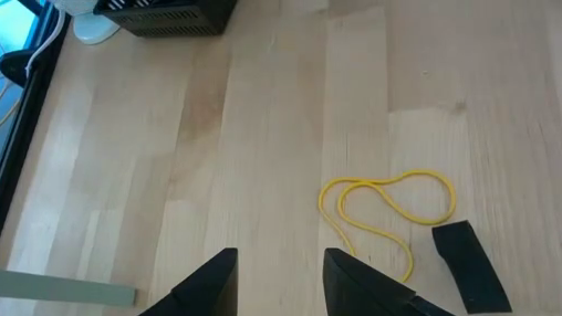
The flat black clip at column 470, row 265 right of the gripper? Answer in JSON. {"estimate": true}
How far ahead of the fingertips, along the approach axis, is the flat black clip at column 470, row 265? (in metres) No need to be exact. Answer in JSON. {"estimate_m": 0.07}
